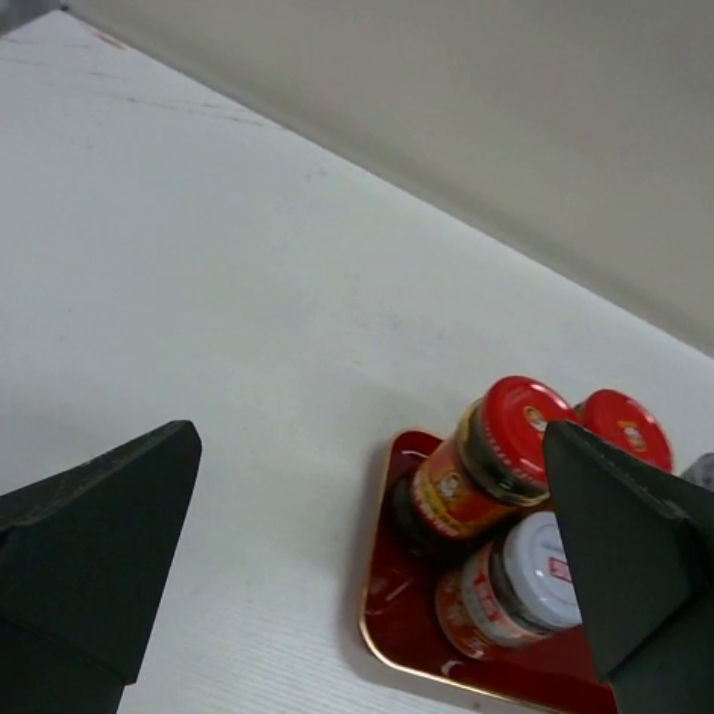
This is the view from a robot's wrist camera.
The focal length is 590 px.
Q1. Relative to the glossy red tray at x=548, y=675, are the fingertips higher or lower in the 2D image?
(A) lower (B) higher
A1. (B) higher

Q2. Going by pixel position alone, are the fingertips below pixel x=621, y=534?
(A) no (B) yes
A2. (A) no

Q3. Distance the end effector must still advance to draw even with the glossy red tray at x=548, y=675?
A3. 0.7 cm.

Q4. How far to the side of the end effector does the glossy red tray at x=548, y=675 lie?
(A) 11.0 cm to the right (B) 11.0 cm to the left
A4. (A) 11.0 cm to the right

